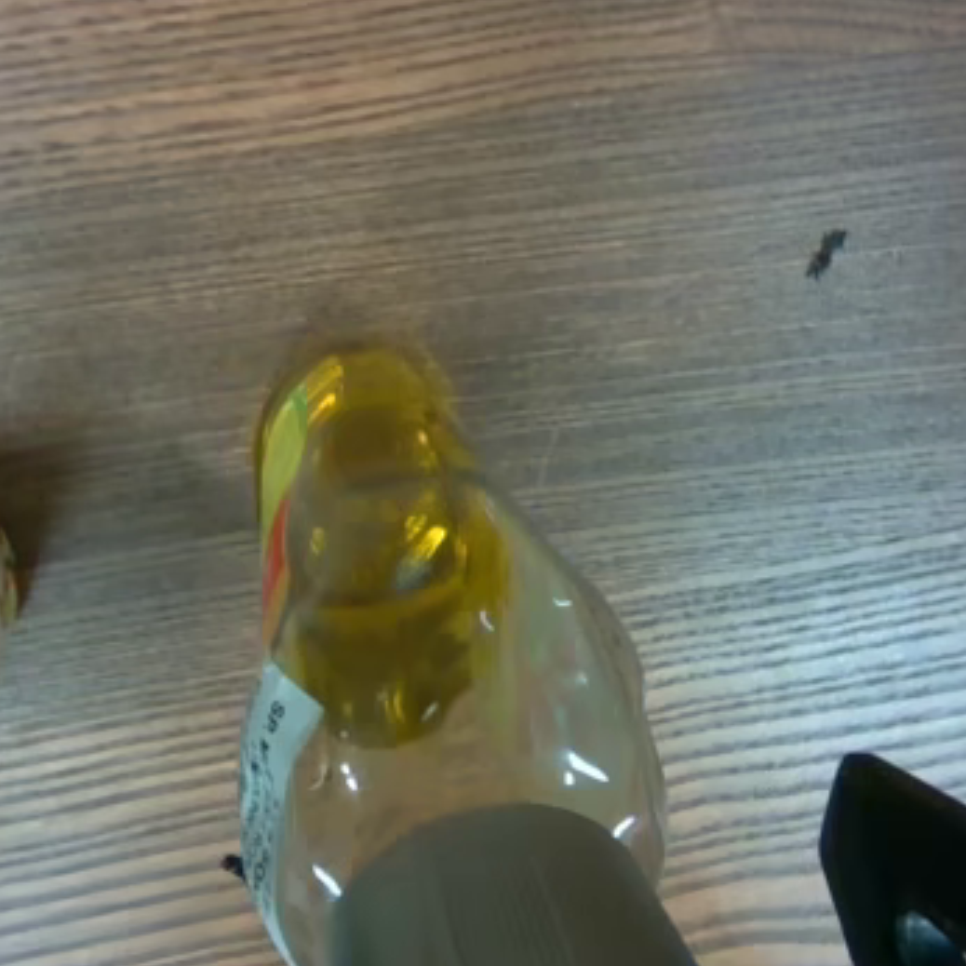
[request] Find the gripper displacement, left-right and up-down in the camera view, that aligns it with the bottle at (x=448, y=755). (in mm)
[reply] right 6 millimetres / up 15 millimetres
